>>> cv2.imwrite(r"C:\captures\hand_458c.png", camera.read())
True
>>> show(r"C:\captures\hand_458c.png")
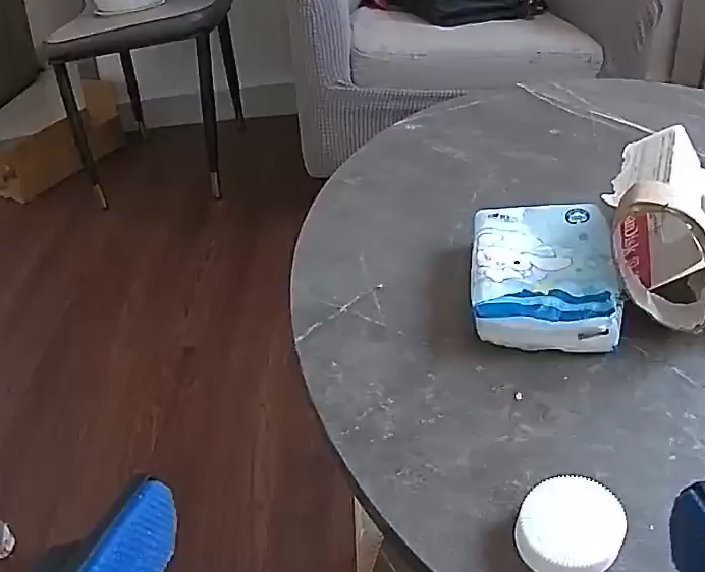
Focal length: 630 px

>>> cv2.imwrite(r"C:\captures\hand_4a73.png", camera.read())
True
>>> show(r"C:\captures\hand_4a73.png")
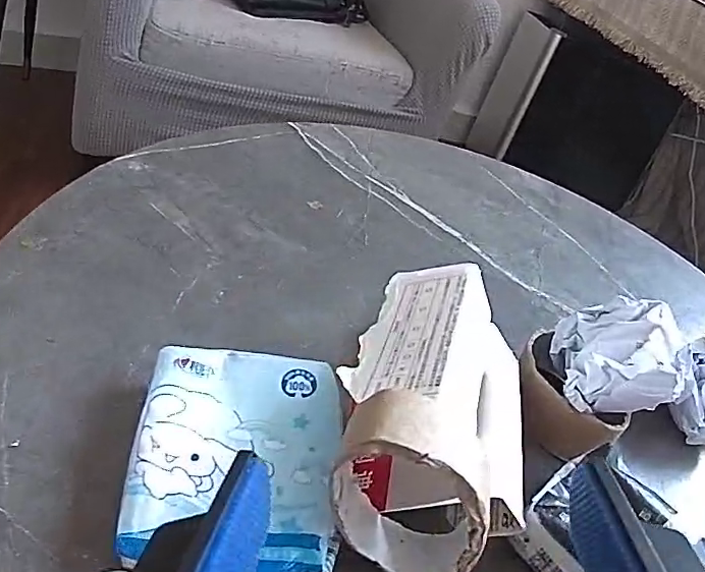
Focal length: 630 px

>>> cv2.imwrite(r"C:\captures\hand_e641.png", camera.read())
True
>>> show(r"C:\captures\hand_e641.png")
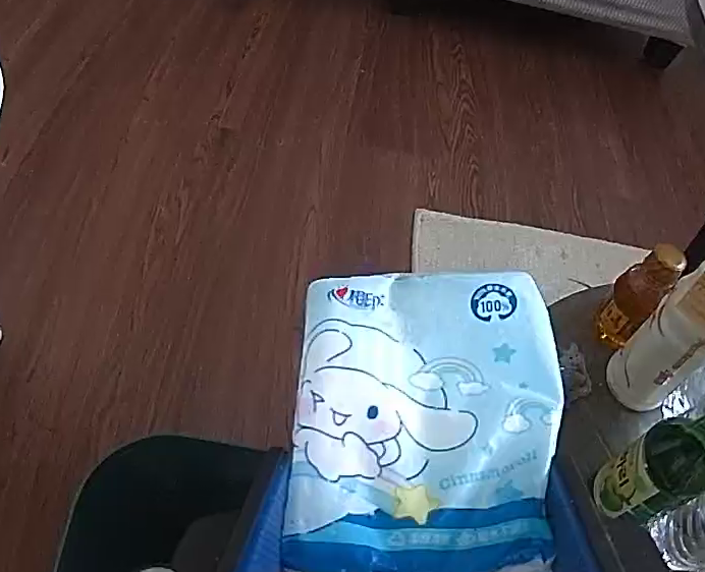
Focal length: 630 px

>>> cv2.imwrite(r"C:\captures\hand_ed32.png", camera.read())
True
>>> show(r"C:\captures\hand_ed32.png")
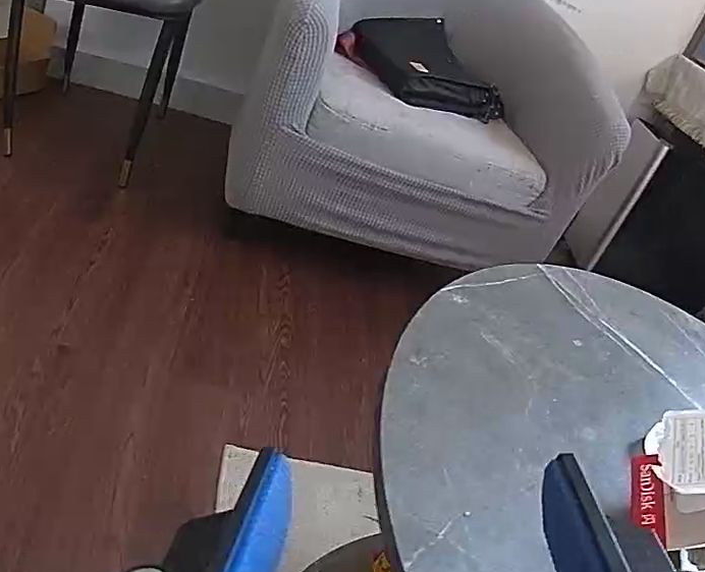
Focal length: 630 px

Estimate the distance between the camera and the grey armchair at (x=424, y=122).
115.6 centimeters
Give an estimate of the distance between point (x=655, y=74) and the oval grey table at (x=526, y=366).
163.0 centimeters
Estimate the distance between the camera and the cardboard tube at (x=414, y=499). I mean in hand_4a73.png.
16.8 centimeters
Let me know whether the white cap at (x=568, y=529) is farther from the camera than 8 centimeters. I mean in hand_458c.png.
yes
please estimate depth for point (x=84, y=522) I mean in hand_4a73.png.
15.2 centimeters
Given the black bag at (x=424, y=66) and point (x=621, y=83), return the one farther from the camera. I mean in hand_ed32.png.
point (x=621, y=83)
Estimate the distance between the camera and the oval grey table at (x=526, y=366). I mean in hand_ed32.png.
36.5 centimeters
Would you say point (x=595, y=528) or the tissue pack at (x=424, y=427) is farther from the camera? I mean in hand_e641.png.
the tissue pack at (x=424, y=427)
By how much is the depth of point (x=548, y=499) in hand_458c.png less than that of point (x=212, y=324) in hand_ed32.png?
91.3 centimeters
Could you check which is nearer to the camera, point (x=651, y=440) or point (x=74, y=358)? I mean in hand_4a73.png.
point (x=74, y=358)
